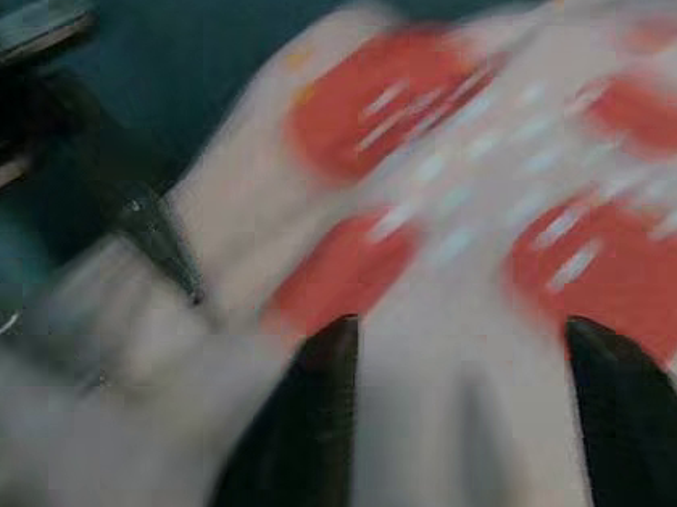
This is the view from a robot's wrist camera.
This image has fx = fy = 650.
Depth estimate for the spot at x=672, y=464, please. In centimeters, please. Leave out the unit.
7.2
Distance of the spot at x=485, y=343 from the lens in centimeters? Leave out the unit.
19.7
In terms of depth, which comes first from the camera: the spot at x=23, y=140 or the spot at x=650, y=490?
spot at x=650, y=490
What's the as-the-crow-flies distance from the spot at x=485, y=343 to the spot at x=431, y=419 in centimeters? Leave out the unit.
2.9
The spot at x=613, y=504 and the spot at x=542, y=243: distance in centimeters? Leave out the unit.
14.3
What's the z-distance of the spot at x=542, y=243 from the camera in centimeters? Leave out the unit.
21.5
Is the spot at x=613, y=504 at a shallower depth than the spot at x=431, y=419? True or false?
true
